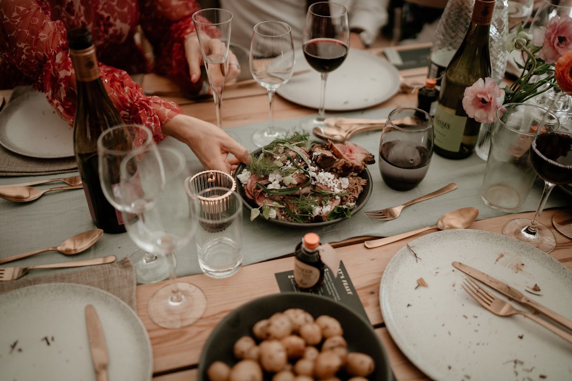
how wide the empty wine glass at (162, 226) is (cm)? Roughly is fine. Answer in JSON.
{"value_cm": 8}
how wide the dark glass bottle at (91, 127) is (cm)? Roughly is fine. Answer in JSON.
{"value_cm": 7}
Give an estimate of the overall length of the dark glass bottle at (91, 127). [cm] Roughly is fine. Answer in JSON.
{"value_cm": 28}
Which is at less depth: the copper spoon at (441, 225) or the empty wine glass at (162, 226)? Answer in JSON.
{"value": "empty wine glass"}
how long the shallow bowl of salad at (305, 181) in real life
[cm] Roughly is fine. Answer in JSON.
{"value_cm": 20}
